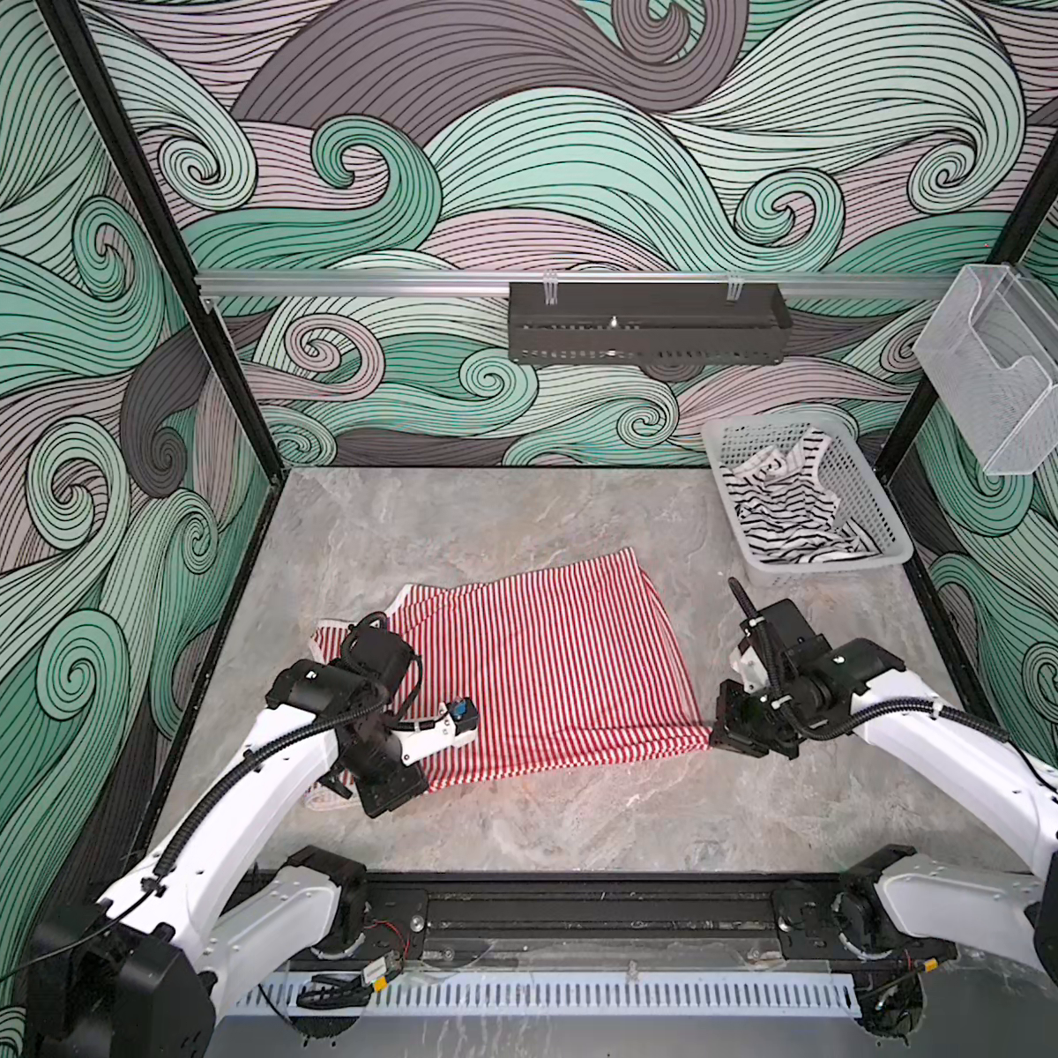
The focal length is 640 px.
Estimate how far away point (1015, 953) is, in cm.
49.9
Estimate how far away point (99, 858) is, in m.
0.802
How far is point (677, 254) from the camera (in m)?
0.950
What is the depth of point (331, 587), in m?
1.065
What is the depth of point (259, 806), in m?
0.474
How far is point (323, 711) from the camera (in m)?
0.541
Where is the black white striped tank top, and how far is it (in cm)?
(787, 512), 113.3 cm
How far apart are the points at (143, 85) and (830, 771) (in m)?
1.237
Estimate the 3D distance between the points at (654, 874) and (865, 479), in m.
0.715
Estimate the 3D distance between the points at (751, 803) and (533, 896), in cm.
30.4
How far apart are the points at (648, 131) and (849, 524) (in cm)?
68.8
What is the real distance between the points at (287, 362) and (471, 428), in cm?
33.4
